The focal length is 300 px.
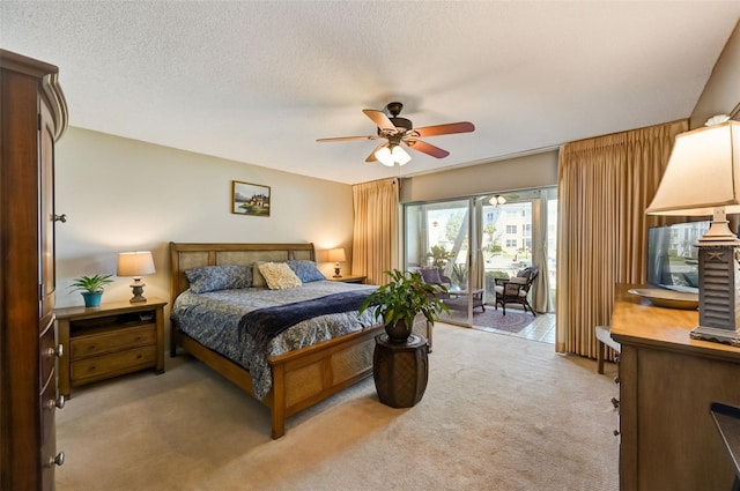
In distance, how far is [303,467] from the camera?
5.81 ft

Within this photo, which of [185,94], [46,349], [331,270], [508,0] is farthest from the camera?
[331,270]

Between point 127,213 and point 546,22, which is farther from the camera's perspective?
point 127,213

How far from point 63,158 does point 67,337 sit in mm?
1717

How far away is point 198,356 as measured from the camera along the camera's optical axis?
2969 mm

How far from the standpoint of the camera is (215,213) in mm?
4012

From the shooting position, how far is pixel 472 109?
8.52 feet

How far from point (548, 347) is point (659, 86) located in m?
2.87

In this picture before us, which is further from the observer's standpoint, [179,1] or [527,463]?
[527,463]

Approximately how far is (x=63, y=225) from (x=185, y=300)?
1315 mm

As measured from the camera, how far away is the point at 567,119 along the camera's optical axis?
112 inches

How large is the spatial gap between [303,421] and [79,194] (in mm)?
3107

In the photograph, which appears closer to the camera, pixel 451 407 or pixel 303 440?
pixel 303 440

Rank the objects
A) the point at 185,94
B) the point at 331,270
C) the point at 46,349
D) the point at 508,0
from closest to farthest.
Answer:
the point at 46,349, the point at 508,0, the point at 185,94, the point at 331,270

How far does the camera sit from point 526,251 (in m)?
6.08

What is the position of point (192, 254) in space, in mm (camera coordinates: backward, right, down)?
(-3740, -2191, 114)

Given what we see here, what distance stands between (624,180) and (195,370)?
485 cm

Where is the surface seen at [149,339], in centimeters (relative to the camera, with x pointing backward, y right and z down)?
(-300, -218, 93)

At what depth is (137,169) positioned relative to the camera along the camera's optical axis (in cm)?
337

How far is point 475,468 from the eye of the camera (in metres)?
1.75

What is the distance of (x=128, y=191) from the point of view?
3320mm

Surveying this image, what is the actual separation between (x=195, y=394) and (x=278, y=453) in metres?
1.18

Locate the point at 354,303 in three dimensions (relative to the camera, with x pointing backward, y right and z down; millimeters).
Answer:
(-2779, -143, 530)
